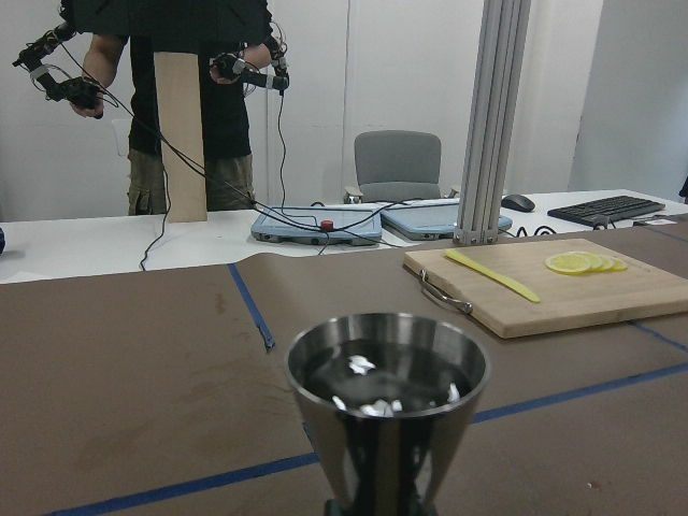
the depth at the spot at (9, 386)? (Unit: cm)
41.1 centimeters

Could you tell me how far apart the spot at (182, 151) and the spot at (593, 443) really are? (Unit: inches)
42.5 inches

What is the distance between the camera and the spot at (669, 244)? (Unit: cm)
87.2 centimeters

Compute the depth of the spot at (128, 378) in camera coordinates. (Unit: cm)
42.9 centimeters

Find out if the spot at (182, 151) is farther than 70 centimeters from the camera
yep

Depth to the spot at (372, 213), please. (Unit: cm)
127.2 centimeters

